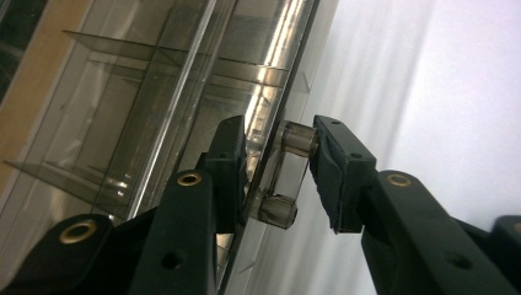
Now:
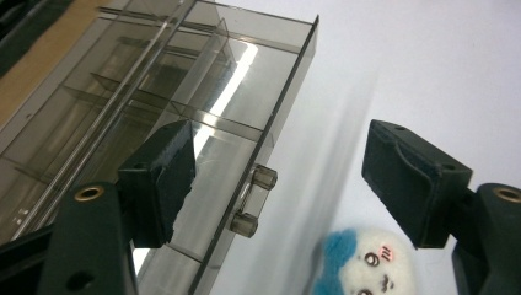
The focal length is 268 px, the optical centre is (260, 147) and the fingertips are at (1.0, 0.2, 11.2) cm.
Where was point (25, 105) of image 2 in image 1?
[55, 94]
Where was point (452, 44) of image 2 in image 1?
out of view
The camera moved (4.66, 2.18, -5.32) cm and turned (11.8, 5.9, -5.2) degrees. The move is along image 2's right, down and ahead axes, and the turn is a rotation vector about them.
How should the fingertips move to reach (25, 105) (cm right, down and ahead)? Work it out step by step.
Same point in image 1: (55, 94)
Lens distortion: small
Without the rotation = (55, 94) rotated by (-11.8, -5.9, 5.2) degrees = (18, 127)
Disparity in y = 127 - 105 = 22 px
Pixels from centre = 127 - 147 = -20 px
Depth = (focal length * move down - pixels from centre * move ahead) / disparity = (268 * 2.18 - (-20) * (-5.32)) / 22 = (584.24 - 106.4) / 22 = 477.84 / 22 = 21.7 cm
Right of the camera: about -19.3 cm
Down from the camera: about -3.5 cm
From the fingertips = (right, down, depth) - fingertips = (-19.3, -3.5, 21.7) - (1.0, 0.2, 11.2) = (-20.3, -3.7, 10.5) cm
Between the fingers? no
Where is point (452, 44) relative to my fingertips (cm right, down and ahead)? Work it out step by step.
Same point in image 1: out of view, so can't triangulate
Depth: about 25.2 cm
Right of the camera: about 18.3 cm
Down from the camera: about -9.8 cm
From the fingertips = (right, down, depth) - fingertips = (18.3, -9.8, 25.2) - (1.0, 0.2, 11.2) = (17.3, -10.0, 14.0) cm
Between the fingers? no
